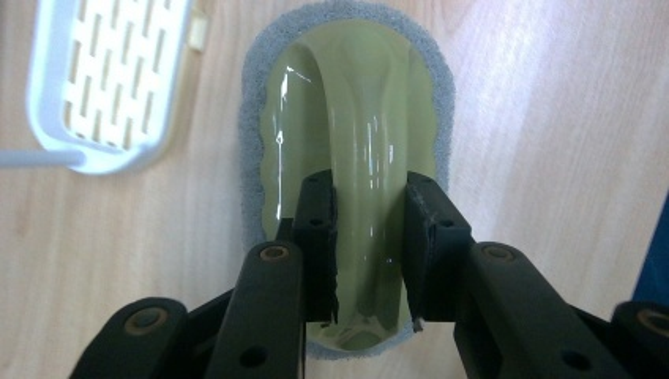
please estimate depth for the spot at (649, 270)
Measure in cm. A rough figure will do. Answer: 18 centimetres
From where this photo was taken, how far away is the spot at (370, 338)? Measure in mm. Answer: 100 millimetres
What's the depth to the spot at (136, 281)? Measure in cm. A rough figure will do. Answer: 21 centimetres
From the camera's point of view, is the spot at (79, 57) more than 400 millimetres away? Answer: no
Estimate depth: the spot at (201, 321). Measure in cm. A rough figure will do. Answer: 6 centimetres
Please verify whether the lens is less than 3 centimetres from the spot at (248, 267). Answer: no
